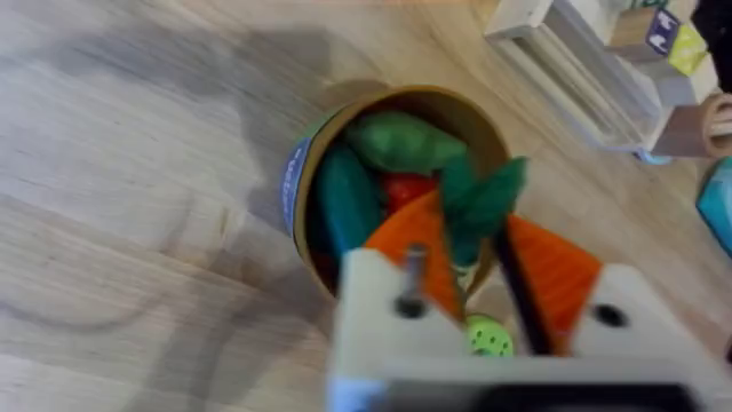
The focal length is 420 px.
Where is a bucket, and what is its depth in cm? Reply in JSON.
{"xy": [300, 189], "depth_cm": 20.5}
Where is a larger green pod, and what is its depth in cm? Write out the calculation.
Position in the image: (403, 141)
Edges: (393, 172), (417, 116)
Apparent span = sqrt((417 - 393)^2 + (172 - 116)^2) = 61 px
Actual span ≈ 3.5 cm
Depth = focal length * actual span / apparent span = 420 * 3.5 / 61 = 24.1 cm
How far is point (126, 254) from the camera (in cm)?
26.6
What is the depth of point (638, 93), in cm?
35.2
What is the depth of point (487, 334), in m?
0.38
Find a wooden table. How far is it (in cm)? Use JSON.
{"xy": [127, 195], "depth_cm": 25.9}
